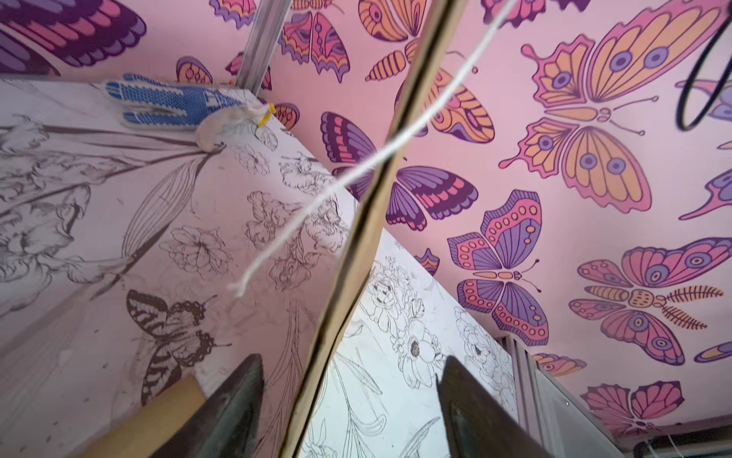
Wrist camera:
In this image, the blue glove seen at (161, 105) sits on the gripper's left.
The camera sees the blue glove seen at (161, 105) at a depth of 13.1 inches.
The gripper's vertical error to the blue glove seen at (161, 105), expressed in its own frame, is 2.6 inches up.
